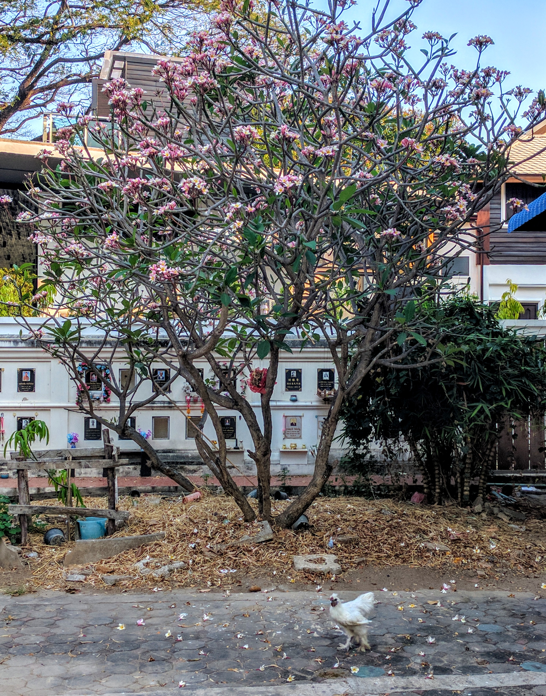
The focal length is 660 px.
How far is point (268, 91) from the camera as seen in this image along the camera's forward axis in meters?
6.37

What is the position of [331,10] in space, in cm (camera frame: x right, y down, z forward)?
(50, -286, 563)

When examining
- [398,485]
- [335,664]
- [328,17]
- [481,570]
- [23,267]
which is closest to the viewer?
[335,664]

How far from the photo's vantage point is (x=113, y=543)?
696 centimetres

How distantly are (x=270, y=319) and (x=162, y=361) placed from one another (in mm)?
4422

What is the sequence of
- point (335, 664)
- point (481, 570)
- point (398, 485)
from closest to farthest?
1. point (335, 664)
2. point (481, 570)
3. point (398, 485)

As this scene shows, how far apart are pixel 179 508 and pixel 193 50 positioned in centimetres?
557

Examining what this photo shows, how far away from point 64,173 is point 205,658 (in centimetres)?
615

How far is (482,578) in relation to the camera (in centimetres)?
652

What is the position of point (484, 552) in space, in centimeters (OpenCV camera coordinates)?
(227, 221, 716)

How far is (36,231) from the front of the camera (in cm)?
782

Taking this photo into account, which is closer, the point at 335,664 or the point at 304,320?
the point at 335,664

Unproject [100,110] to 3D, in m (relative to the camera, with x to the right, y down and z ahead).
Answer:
(-4.64, -6.41, 17.89)

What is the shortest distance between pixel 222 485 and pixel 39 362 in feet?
16.2

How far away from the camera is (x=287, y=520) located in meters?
7.48

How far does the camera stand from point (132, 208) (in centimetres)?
1199

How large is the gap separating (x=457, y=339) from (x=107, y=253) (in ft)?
15.0

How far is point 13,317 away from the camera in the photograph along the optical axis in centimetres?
1119

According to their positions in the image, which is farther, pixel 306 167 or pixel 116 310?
pixel 116 310

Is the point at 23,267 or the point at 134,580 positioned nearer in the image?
the point at 134,580

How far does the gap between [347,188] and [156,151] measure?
1.67 m

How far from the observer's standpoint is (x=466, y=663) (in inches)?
177

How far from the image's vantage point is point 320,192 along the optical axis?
227 inches
